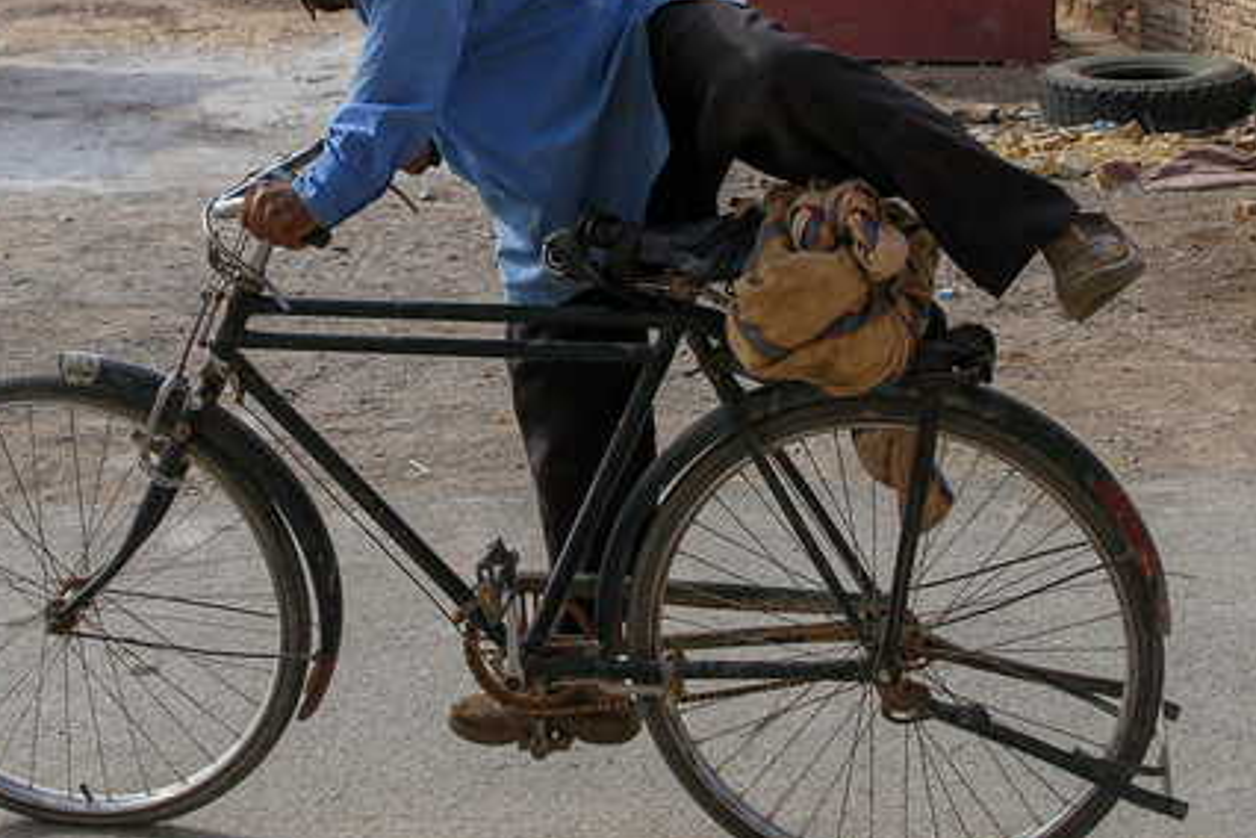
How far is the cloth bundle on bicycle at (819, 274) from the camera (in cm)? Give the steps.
Edges: (839, 182), (839, 396)
Physical size ≈ 28.0 cm
Size in the image = 396 - 182 = 214 px
Focal length ≈ 2330 px
Depth = focal length × physical size / size in the image = 2330 × 28.0 / 214 = 304.9 cm
